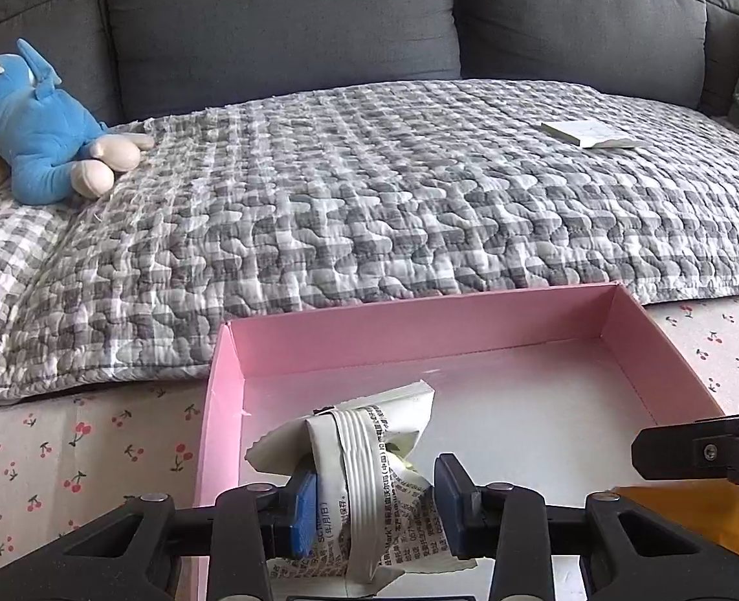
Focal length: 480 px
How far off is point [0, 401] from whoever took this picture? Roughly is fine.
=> 270 millimetres
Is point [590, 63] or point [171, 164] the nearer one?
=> Point [171, 164]
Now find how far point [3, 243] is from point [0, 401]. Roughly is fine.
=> 191 millimetres
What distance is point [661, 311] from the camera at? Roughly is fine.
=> 340 millimetres
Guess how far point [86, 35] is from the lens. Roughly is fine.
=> 598 millimetres
